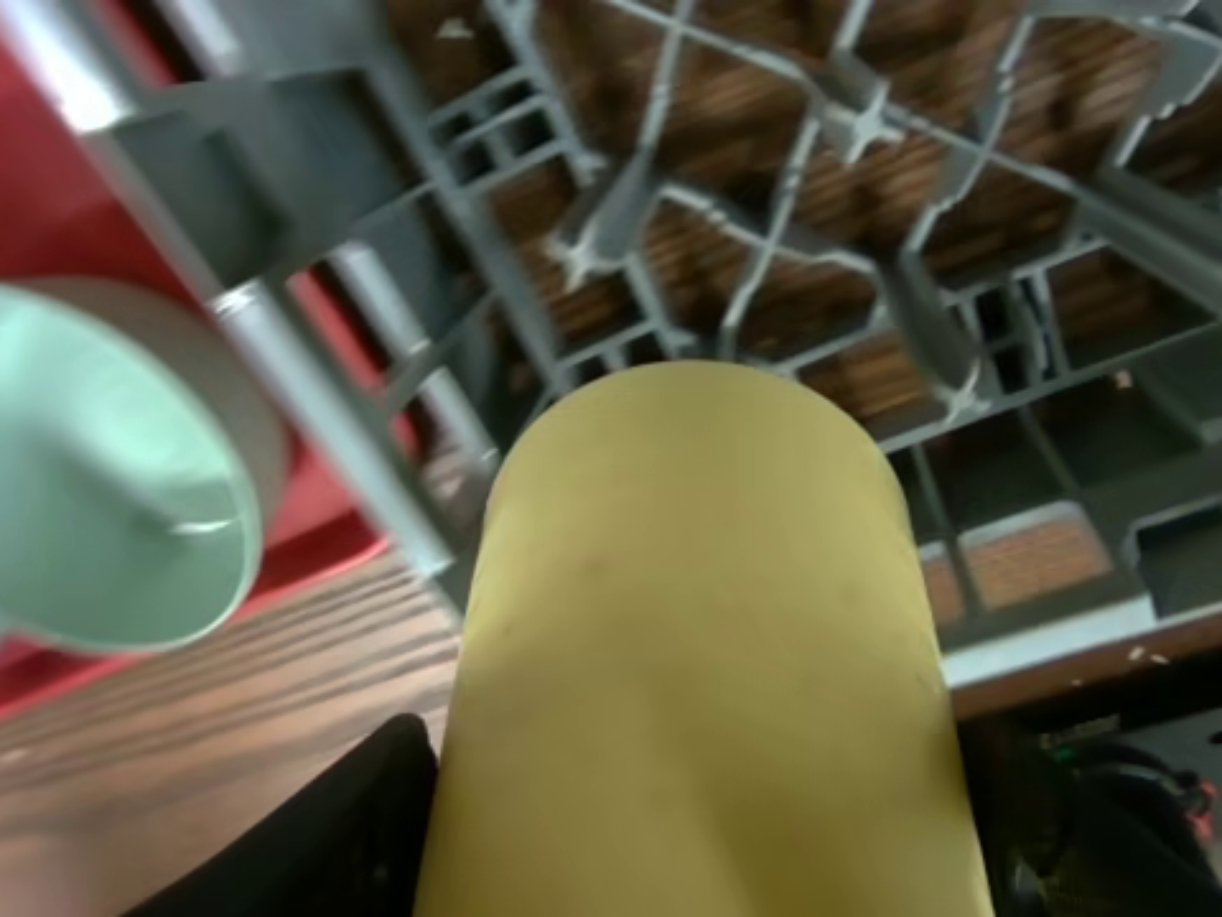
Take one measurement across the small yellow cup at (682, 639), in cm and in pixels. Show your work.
Actual size ≈ 5.5 cm
Edges: (464, 639), (935, 639)
Size in the image = 935 − 464 = 471 px
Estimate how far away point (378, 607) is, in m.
0.304
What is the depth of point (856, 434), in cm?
11.2
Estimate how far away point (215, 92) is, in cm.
14.7
